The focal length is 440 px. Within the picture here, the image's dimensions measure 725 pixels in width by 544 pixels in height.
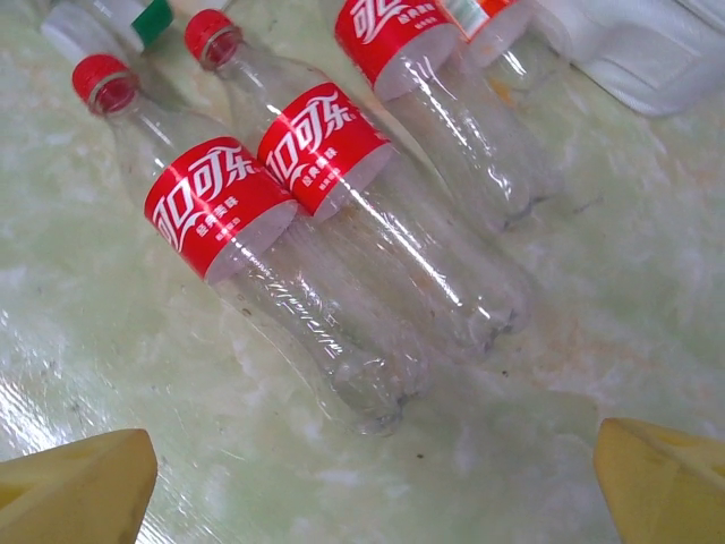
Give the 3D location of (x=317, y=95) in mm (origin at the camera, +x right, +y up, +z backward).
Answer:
(-24, 89, -222)

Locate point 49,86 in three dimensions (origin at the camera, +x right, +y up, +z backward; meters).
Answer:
(-0.191, 0.112, -0.264)

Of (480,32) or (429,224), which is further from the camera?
(480,32)

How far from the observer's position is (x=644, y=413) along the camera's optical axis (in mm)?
277

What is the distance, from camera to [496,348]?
0.271 m

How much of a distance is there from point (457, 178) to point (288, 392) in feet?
0.523

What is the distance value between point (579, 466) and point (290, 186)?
23.5cm

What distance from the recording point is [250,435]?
9.35 inches

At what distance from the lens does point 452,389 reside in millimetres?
261

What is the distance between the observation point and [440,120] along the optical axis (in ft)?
0.841

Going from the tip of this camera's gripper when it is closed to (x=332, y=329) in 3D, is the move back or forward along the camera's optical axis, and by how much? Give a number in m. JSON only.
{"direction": "forward", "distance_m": 0.115}

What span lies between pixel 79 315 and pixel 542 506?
28.1 cm

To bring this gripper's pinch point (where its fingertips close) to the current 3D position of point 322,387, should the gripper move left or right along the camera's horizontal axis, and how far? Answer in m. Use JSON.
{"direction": "left", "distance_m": 0.023}

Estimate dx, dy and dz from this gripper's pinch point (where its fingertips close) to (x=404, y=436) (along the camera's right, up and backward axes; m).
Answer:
(0.021, -0.057, -0.157)

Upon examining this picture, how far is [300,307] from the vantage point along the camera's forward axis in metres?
0.209

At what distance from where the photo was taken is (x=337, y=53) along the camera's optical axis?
0.301 meters

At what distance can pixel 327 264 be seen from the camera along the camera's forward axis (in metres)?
0.218

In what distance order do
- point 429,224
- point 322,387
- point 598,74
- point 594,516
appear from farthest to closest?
point 598,74
point 594,516
point 429,224
point 322,387

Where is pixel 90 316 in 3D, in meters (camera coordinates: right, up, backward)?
(-0.150, -0.024, -0.238)

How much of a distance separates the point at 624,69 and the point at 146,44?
314 millimetres

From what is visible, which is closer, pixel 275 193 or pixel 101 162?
pixel 275 193

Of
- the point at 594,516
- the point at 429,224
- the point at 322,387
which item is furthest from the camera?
the point at 594,516

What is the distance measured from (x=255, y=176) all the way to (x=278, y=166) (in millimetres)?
20

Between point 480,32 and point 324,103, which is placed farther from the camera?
point 480,32

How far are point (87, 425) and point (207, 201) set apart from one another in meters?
0.135

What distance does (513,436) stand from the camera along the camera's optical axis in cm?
26.1

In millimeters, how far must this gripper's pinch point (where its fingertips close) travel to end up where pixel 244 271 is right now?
133
